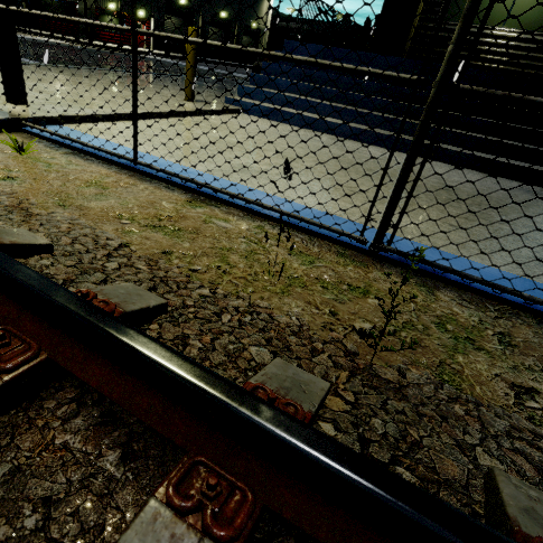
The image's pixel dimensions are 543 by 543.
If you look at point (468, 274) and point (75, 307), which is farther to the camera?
point (468, 274)

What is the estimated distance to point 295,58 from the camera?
8.15 feet

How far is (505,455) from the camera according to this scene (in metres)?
1.30

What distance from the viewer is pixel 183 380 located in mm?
848

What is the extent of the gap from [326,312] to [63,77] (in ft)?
26.8

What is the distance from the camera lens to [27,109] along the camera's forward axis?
425cm

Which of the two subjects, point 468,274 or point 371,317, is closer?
point 371,317

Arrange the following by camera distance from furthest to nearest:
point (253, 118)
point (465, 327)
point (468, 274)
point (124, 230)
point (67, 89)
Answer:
point (253, 118) > point (67, 89) > point (468, 274) > point (124, 230) > point (465, 327)

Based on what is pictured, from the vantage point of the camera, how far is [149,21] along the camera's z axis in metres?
36.3

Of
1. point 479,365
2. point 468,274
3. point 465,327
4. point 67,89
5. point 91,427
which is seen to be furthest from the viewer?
point 67,89

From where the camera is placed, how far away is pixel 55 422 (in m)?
0.95

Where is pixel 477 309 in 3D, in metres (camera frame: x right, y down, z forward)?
(1.26, 0.25, 2.33)

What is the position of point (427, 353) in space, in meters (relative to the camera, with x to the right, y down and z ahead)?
(0.76, 0.41, 1.82)

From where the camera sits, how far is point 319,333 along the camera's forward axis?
5.85 ft

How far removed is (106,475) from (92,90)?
24.2 feet

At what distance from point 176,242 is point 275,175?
205 cm

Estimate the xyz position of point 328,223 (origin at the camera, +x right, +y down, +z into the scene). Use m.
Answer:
(0.45, -0.38, 3.04)

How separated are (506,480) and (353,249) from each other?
72.8 inches

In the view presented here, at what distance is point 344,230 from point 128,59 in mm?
23219

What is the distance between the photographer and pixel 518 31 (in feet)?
32.4

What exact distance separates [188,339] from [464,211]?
3.76m

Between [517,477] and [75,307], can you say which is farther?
[517,477]

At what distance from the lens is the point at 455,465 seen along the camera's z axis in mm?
1167
